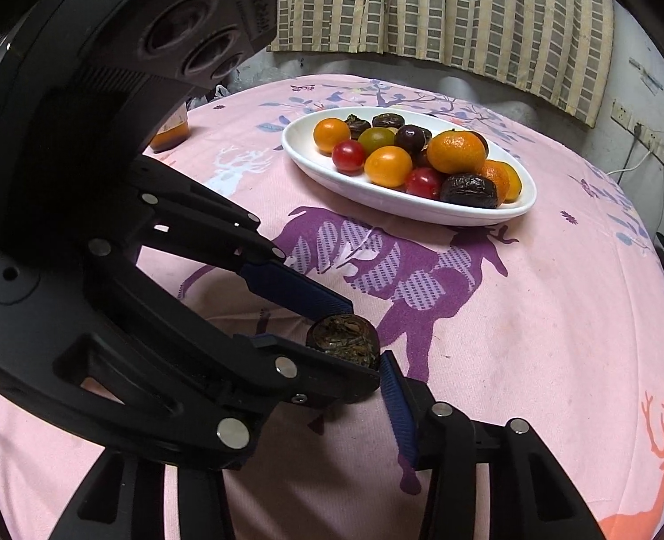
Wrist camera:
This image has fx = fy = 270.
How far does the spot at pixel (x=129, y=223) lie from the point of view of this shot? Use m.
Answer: 0.066
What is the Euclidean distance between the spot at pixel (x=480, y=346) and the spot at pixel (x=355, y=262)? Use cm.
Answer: 8.9
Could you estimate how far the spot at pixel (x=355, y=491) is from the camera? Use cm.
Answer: 8.2
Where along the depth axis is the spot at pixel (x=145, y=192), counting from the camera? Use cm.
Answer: 8.4
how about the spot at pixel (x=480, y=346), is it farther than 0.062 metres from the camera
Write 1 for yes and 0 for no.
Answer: 1
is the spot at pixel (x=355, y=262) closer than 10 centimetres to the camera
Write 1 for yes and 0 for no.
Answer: 0
